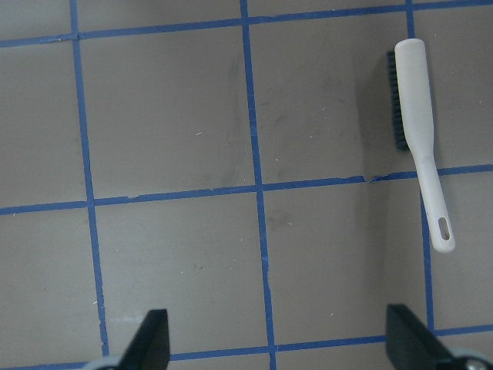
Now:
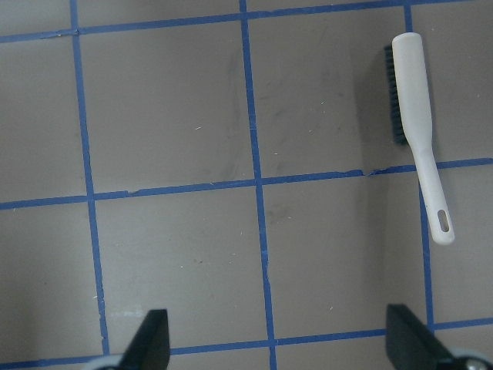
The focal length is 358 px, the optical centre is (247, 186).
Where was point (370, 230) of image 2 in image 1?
[371, 237]
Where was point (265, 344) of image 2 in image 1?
[265, 351]
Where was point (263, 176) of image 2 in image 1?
[263, 182]
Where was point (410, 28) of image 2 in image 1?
[413, 34]
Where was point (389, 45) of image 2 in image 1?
[391, 50]
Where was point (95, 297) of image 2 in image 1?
[95, 302]
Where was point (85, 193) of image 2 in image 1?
[85, 199]
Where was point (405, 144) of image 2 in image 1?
[406, 150]
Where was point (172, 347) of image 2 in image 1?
[172, 352]
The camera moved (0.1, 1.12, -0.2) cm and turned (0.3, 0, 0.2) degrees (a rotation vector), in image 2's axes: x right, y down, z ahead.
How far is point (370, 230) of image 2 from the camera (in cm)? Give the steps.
Match in image 1: (371, 237)
Lens distortion: small
Without the rotation = (371, 237) rotated by (-0.3, 0, -0.2) degrees = (371, 238)
Parallax in y = 238 - 230 = 8 px, too small to triangulate
Depth: about 52.2 cm
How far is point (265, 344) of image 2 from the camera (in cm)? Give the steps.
Match in image 1: (265, 351)
Lens distortion: small
Without the rotation = (265, 351) rotated by (-0.3, 0, -0.2) degrees = (266, 353)
Parallax in y = 353 - 344 = 9 px, too small to triangulate
Depth: about 52.8 cm
